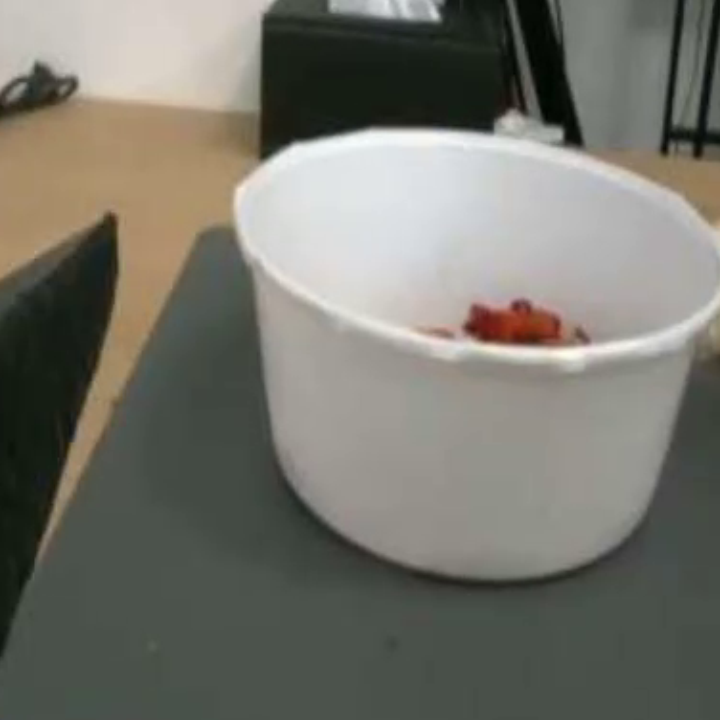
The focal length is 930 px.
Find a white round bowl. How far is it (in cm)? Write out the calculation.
Pixel: (462, 458)
Edge pixels: (257, 313), (681, 398)
Size in pixels = √((681 - 257)² + (398 - 313)²) = 432 px
Actual size ≈ 17.9 cm
Depth = focal length × actual size / size in pixels = 930 × 17.9 / 432 = 38.5 cm
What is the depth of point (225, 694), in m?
0.333
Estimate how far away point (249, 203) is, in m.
0.440
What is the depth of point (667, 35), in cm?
298.7
